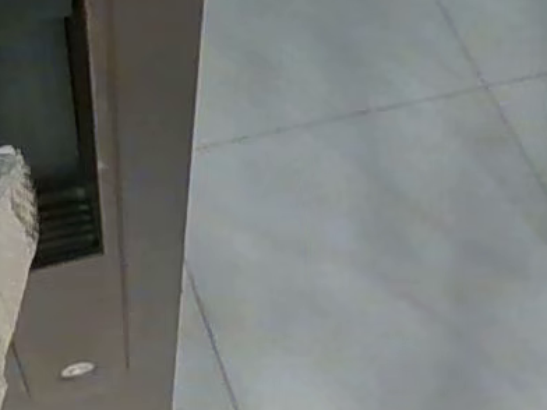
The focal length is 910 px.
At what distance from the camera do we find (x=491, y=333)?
1.302 metres

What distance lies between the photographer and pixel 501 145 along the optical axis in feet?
4.763

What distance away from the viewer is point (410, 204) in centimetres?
138.7

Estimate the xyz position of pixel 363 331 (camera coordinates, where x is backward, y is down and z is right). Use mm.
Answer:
(-1285, 180, 128)

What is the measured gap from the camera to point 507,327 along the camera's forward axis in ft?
4.296

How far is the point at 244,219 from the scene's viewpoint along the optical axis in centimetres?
134.5

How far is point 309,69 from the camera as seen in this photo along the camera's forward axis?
148.1cm

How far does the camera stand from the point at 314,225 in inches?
53.24

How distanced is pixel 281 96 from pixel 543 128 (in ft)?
1.417

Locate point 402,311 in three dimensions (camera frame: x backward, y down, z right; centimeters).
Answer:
(-130.4, 15.4, 18.7)

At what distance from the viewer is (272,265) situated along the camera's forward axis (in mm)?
1317

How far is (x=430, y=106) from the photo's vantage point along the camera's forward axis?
147.2cm

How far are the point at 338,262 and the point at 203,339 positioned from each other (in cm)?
23.0

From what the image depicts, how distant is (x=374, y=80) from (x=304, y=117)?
0.466 ft

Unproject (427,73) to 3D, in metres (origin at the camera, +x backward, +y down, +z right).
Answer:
(-1.501, -0.218, 0.255)

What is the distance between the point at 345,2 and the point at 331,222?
1.378 ft
